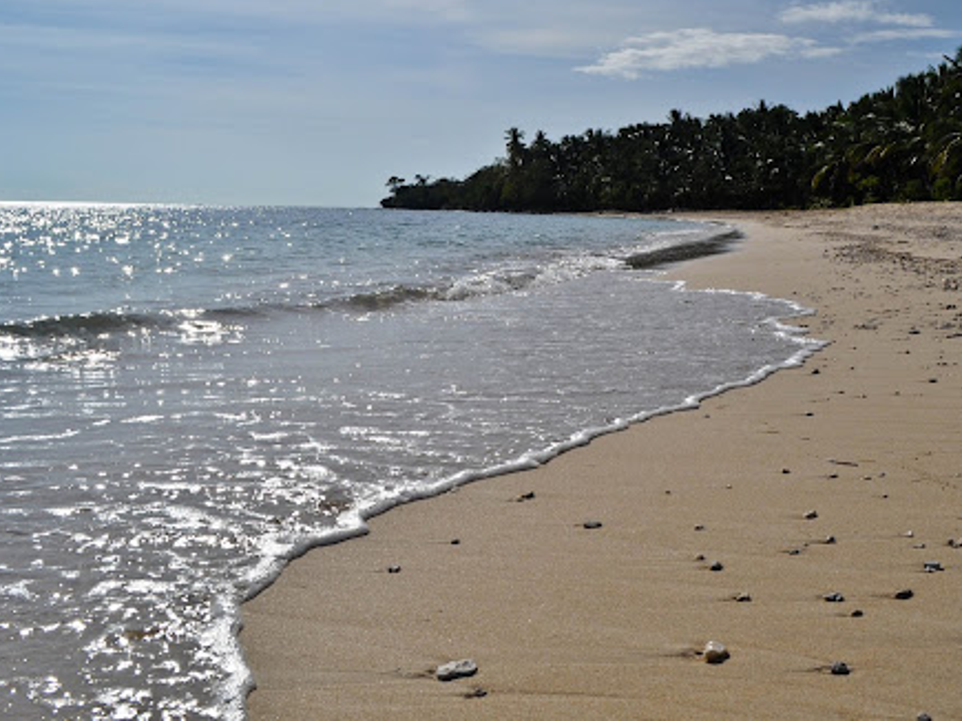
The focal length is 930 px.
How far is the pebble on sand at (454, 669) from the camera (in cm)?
318.0
